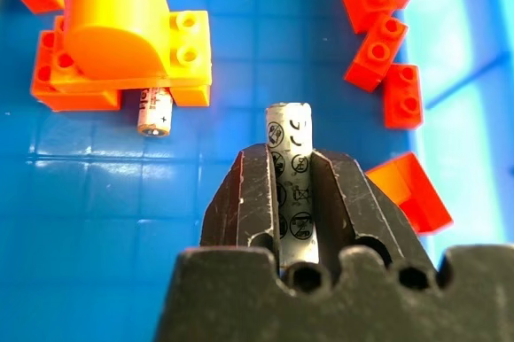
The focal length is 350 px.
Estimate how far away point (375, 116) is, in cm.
17.4
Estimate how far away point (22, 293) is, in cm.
13.7
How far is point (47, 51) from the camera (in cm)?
14.8
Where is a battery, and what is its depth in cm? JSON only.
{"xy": [156, 101], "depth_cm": 15.8}
